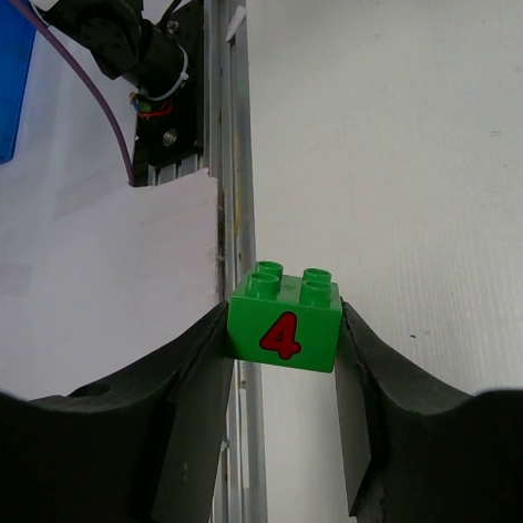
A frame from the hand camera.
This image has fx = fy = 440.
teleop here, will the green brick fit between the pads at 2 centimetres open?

No

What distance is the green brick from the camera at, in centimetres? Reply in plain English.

Its depth is about 12.1 centimetres.

